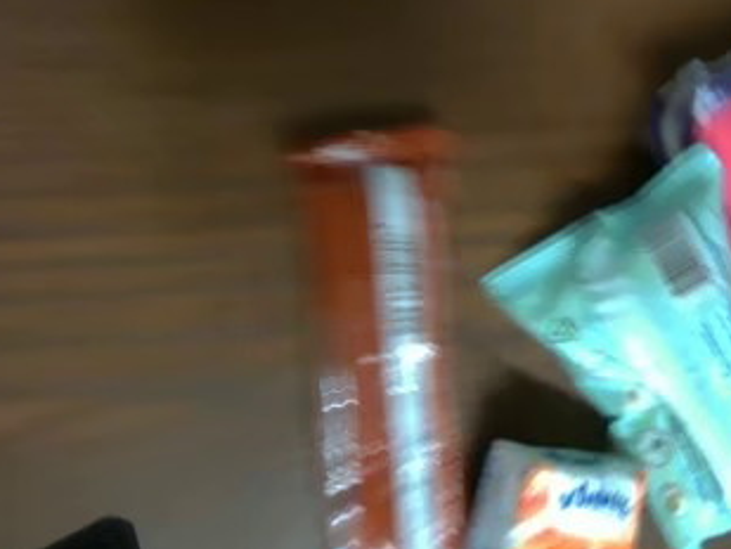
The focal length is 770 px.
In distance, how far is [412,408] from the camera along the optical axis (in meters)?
0.240

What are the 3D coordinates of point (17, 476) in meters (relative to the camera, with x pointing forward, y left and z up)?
(0.250, 0.102, -0.061)

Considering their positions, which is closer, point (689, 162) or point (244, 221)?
point (689, 162)

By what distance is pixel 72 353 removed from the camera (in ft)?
0.827

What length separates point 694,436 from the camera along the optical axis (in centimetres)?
22.3

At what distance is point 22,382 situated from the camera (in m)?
0.251

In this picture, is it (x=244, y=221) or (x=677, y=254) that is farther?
(x=244, y=221)

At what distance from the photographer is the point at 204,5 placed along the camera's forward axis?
0.850ft

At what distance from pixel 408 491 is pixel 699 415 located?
9.2cm

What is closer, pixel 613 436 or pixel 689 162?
pixel 689 162

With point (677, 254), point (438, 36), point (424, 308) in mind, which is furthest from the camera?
point (438, 36)

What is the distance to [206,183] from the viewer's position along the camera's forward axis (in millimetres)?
257

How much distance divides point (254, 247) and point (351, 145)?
4.6cm

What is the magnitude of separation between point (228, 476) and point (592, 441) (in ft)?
0.406

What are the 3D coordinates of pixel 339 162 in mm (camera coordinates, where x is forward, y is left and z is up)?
(245, 7, 35)

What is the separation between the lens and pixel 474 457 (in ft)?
0.854

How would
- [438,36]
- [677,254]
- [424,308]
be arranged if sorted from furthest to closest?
1. [438,36]
2. [424,308]
3. [677,254]

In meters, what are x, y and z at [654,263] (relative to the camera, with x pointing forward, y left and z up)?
(0.223, -0.088, 0.003)

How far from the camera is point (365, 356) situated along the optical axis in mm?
240

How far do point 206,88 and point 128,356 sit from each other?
8.8 cm

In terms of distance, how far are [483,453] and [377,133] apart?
113mm

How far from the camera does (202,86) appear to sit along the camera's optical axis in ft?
0.847

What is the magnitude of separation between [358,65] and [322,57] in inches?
0.46
